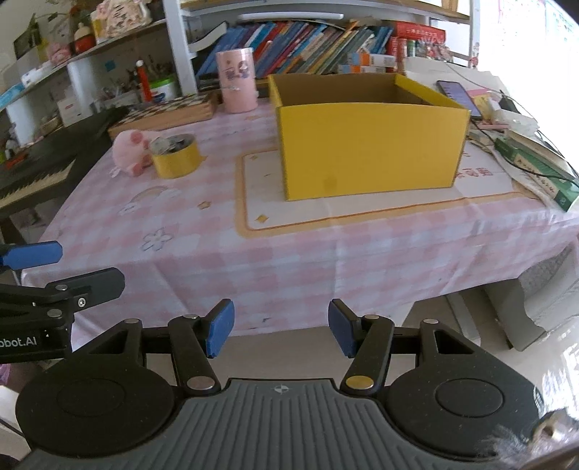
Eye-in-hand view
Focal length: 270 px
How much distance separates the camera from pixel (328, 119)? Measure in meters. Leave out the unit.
0.252

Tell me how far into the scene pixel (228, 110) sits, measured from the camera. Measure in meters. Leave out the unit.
0.607

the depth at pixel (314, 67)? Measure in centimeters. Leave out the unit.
71.9

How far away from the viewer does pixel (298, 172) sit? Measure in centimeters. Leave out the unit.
29.7

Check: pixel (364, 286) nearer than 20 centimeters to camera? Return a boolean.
false

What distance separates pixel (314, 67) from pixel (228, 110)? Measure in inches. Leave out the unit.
13.5

